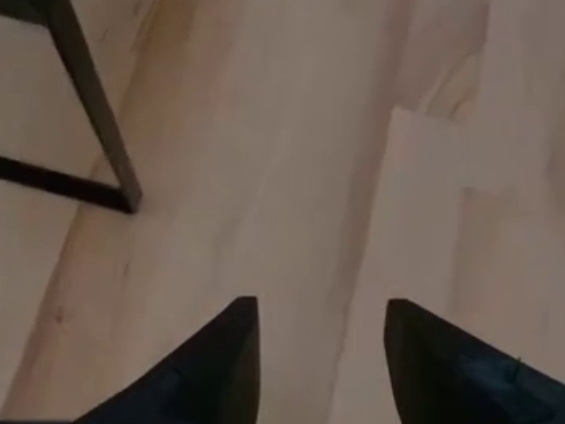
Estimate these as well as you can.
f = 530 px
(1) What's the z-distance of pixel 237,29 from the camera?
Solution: Looks like 11.5 inches.
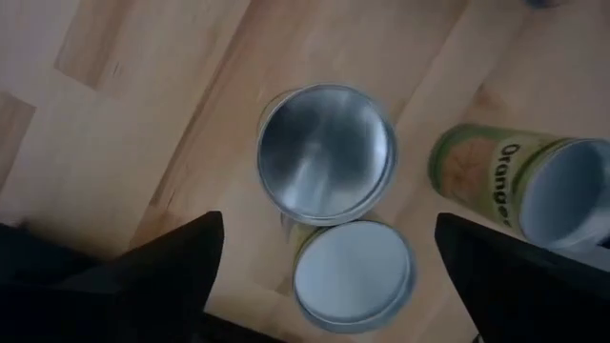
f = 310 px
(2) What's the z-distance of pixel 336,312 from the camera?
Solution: Looks like 6.5 inches.
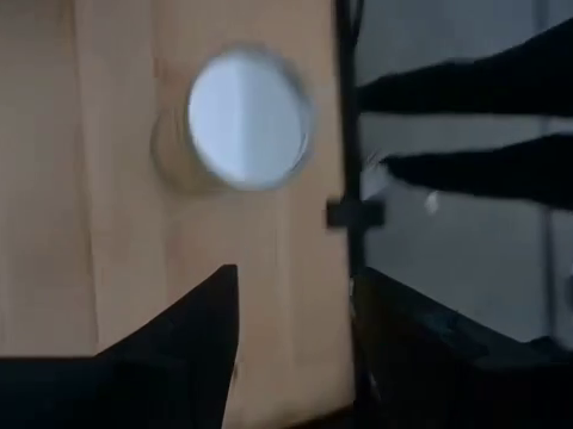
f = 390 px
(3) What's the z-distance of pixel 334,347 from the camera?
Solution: Looks like 12.9 inches.
